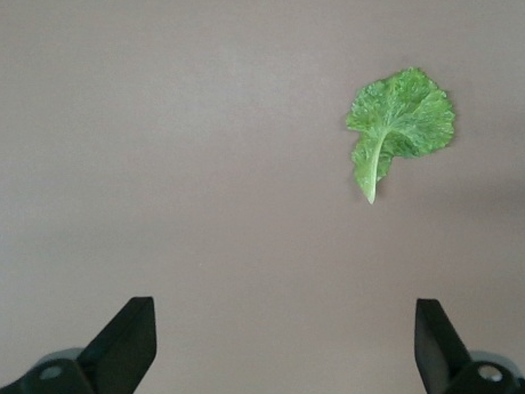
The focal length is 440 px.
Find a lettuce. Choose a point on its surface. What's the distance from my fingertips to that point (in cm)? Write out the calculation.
Where the fingertips would meet: at (285, 324), depth ≈ 16.4 cm
Lettuce: at (402, 114), depth ≈ 55.2 cm
Forward = object depth - fingertip depth = 55.2 - 16.4 = 38.8 cm
Right of the fingertips ≈ 12.2 cm
Down from the fingertips ≈ -11.5 cm
Straight-line distance = √(forward² + right² + down²) = √(38.8² + 12.2² + (-11.5)²) = 42.3 cm
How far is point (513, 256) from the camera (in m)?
0.562
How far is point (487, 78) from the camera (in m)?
0.543
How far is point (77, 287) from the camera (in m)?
0.684
